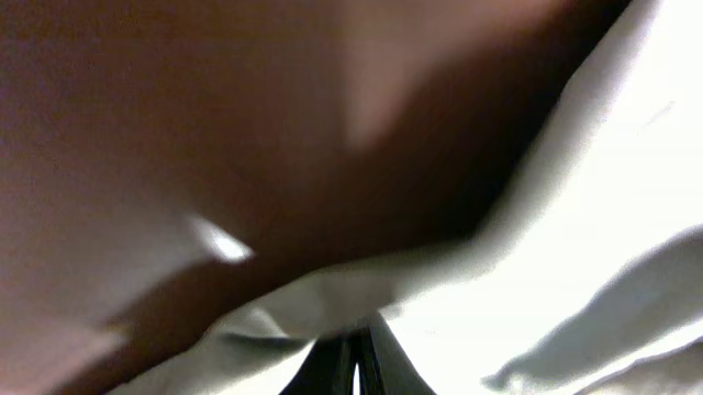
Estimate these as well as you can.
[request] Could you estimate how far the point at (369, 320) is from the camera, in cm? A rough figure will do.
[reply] The depth is 8 centimetres.
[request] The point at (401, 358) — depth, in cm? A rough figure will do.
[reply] Around 6 centimetres.
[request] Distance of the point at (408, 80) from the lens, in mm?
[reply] The depth is 69 millimetres.
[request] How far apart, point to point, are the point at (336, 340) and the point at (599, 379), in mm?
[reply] Approximately 224 millimetres.
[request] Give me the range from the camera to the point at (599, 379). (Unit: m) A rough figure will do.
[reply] Maybe 0.21 metres.
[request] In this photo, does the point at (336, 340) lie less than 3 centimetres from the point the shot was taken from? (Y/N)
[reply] N
